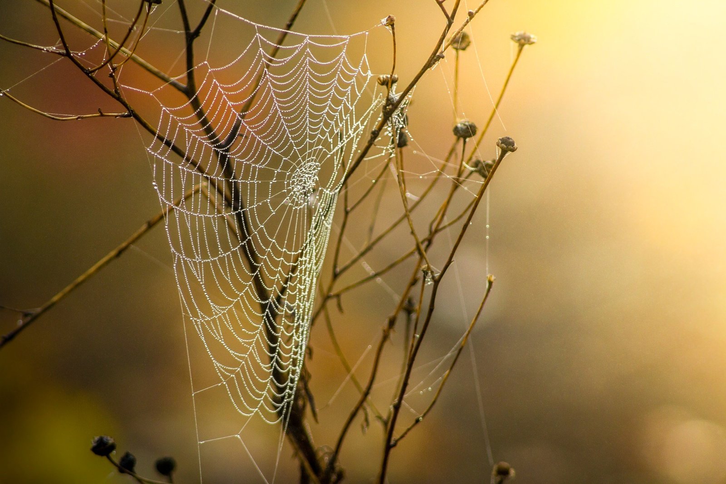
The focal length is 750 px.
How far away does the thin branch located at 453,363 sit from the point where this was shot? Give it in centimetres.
The camera is 37.5 centimetres from the thin branch located at 453,363.
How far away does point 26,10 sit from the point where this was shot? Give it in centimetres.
The camera is 54.8 centimetres from point 26,10.
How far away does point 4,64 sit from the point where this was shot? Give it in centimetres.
The camera is 54.8 centimetres from point 4,64.
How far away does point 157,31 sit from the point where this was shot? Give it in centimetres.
The camera is 55.5 centimetres from point 157,31.
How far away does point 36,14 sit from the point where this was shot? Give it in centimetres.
The camera is 55.1 centimetres from point 36,14.
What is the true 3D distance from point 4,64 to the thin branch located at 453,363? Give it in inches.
About 15.7 inches apart.
